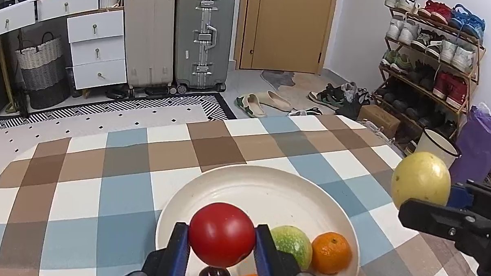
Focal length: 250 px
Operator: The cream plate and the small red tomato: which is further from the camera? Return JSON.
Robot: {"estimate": "cream plate"}
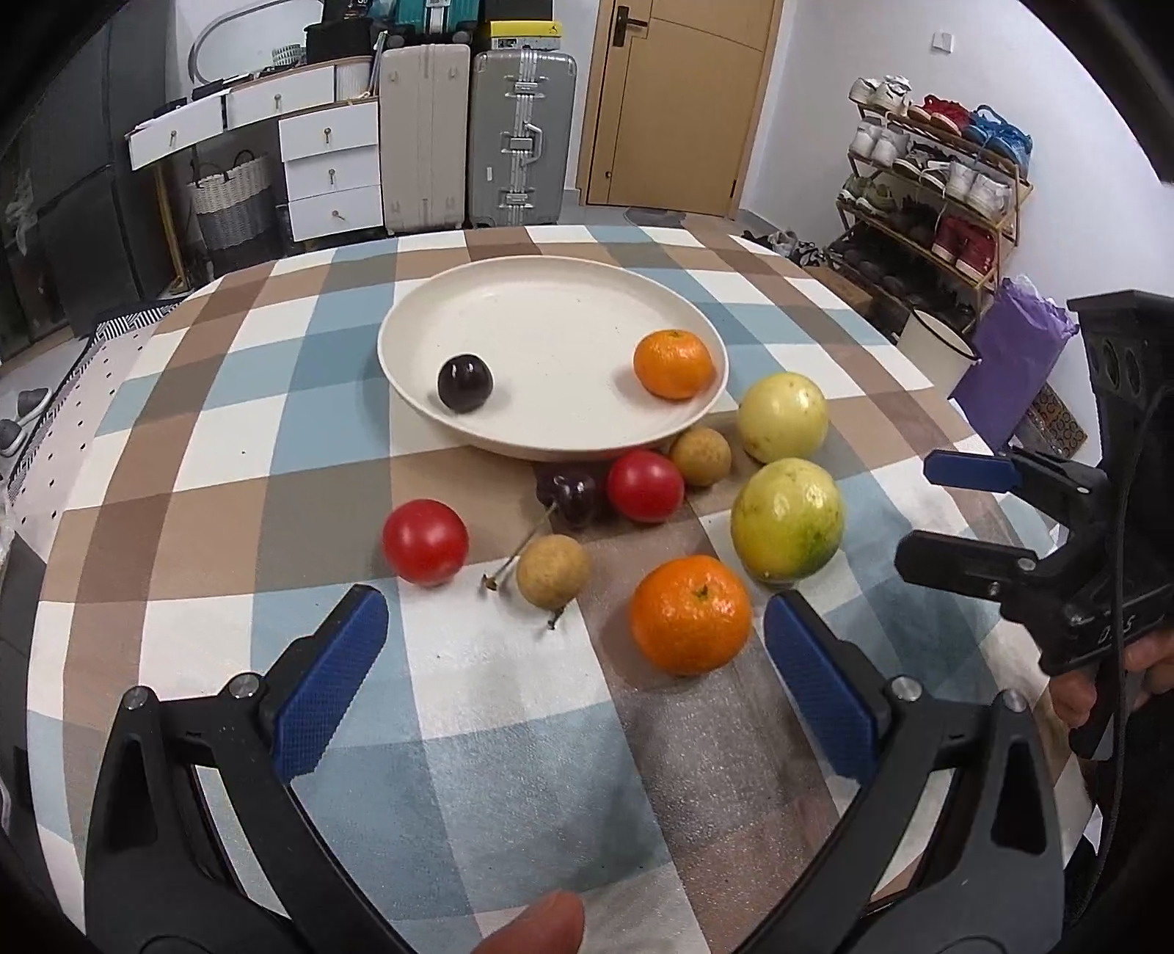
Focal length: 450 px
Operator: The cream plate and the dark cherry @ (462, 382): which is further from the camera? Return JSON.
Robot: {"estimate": "cream plate"}
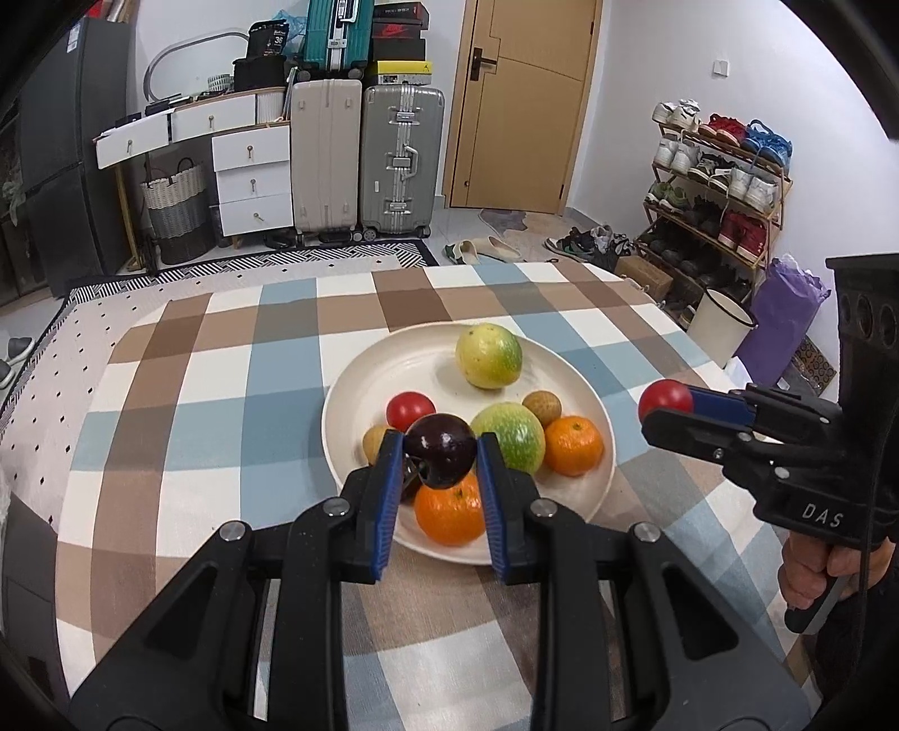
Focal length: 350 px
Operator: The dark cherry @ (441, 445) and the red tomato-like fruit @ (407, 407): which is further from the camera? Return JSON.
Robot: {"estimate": "red tomato-like fruit"}
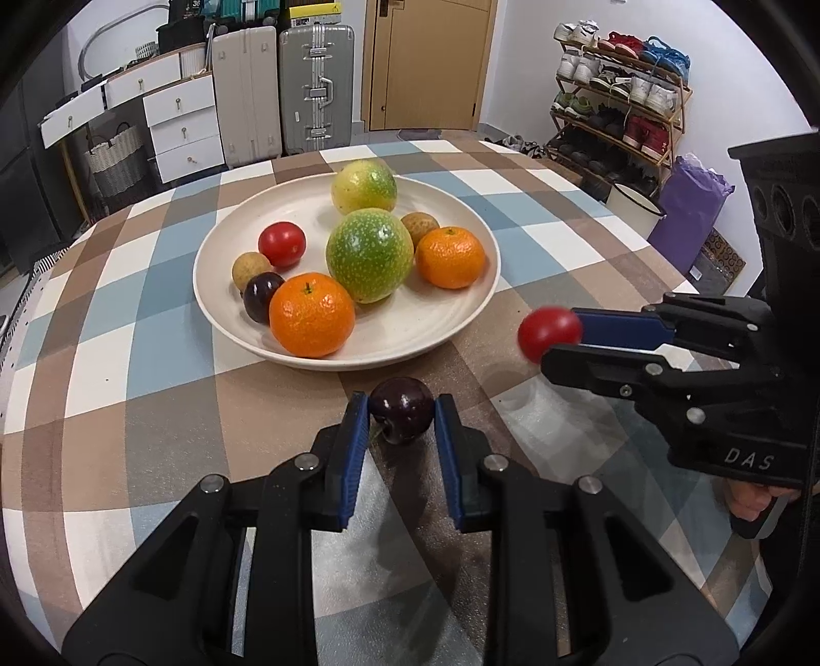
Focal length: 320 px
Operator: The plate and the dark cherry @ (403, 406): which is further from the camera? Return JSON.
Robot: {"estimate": "plate"}
